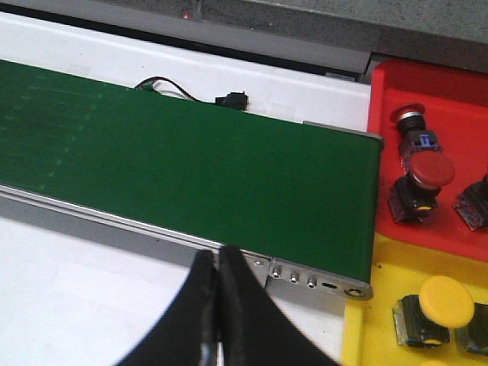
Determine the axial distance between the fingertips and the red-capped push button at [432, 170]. roughly 0.256 m
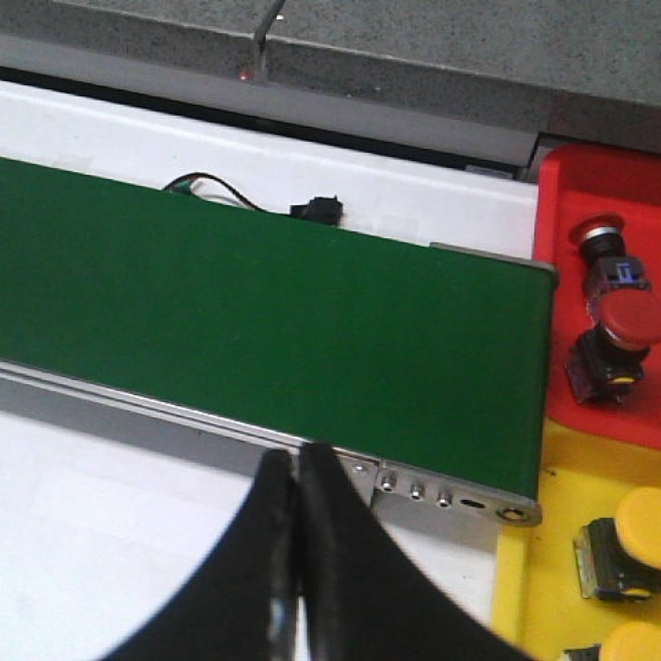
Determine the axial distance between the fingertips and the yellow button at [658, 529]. roughly 0.160 m
